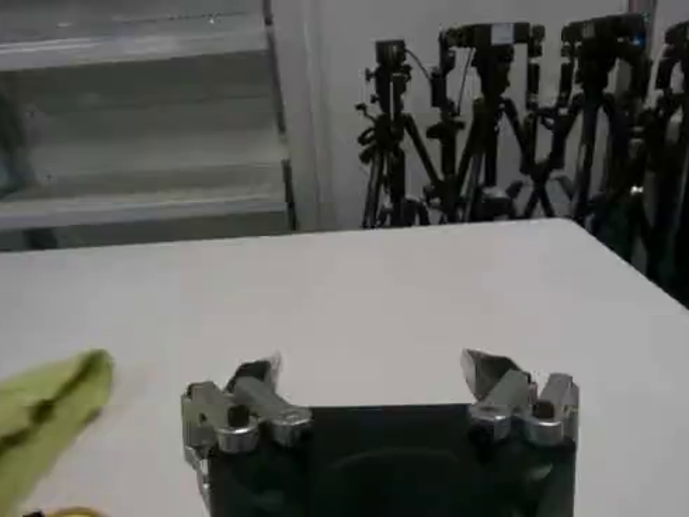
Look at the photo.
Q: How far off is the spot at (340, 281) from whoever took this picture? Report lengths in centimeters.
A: roughly 53.0 cm
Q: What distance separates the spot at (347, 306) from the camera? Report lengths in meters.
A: roughly 0.475 m
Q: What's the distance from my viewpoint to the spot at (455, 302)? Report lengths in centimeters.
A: roughly 46.1 cm
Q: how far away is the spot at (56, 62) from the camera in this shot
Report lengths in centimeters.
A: roughly 108.1 cm
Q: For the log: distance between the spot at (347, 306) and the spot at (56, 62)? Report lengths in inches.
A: roughly 40.1 in
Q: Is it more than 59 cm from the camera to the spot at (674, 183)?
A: yes
